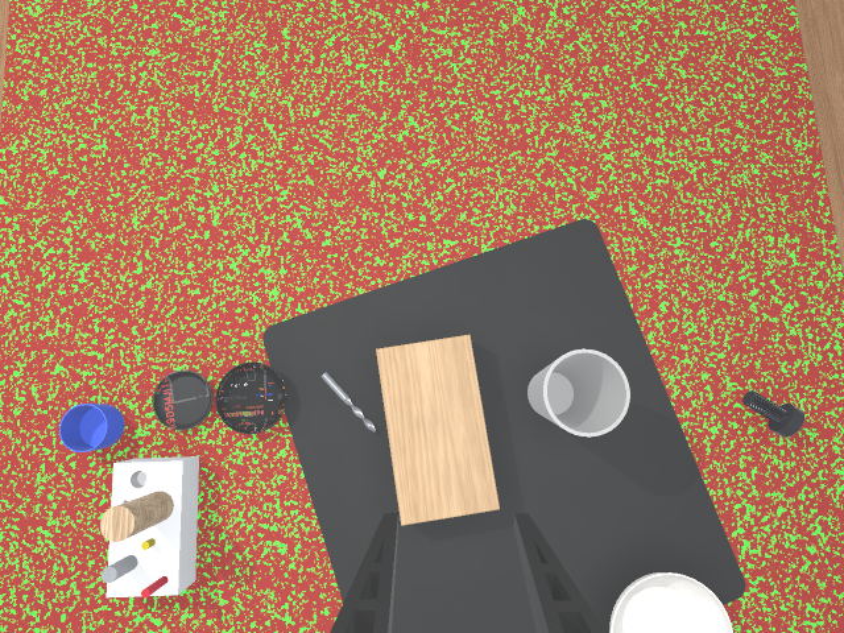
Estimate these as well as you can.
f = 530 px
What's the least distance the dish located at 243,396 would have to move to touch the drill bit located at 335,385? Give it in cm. About 3.4 centimetres
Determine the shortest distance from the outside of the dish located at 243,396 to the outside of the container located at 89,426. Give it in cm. About 9.4 centimetres
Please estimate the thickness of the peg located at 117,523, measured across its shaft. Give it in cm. About 2.6 centimetres
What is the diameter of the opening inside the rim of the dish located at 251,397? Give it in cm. About 6.5 centimetres
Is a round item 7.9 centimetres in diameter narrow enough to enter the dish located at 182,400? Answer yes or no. No
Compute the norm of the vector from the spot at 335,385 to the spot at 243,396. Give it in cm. About 9.0 centimetres
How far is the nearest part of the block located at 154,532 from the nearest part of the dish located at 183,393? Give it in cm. About 2.5 centimetres
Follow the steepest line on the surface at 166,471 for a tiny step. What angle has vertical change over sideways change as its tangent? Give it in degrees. About 0 deg
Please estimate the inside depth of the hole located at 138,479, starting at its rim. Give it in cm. About 1.2 centimetres
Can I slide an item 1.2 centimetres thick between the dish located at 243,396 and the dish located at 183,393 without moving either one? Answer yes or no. No
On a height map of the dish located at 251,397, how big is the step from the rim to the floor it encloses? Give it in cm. About 1.2 centimetres
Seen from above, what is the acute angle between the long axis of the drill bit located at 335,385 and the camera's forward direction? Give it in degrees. About 45 deg
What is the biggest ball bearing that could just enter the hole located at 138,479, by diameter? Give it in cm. About 1.5 centimetres
